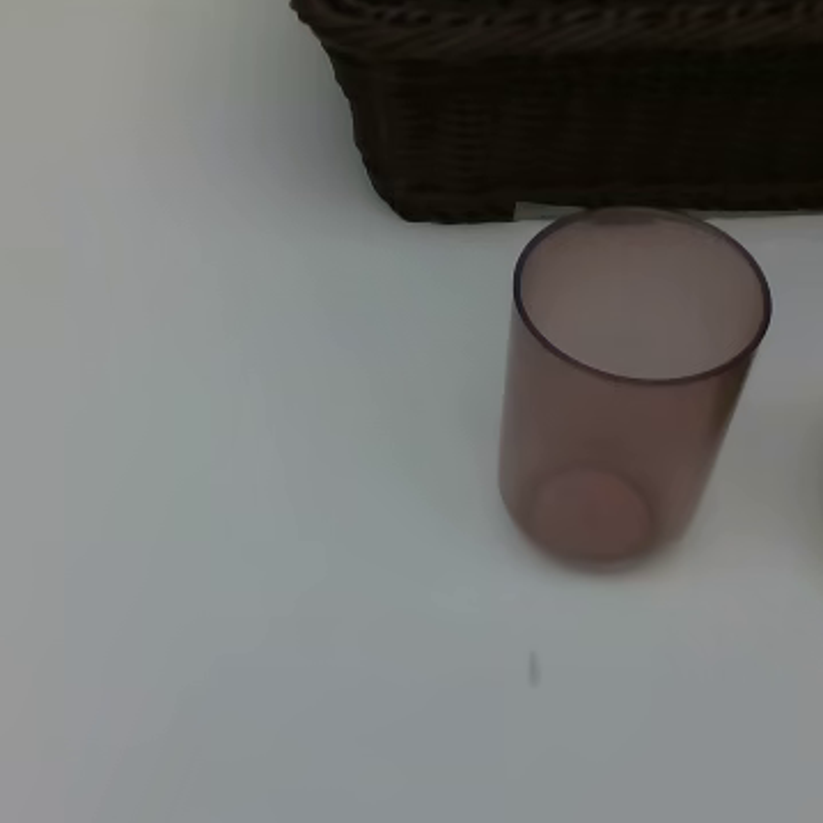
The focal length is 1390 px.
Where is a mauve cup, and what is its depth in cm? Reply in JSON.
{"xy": [633, 393], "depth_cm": 35.7}
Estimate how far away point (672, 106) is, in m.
0.479
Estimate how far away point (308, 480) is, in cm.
45.9
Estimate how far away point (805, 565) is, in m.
0.442
